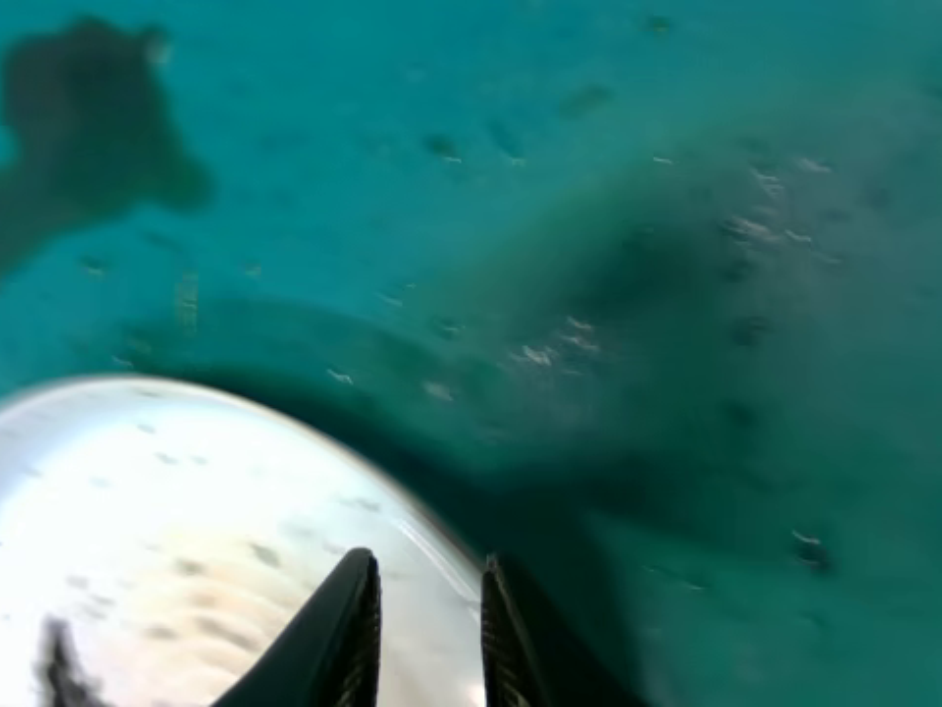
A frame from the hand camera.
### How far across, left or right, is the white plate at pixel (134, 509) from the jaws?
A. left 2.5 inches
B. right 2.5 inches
A

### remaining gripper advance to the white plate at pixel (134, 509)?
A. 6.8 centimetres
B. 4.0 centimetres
B

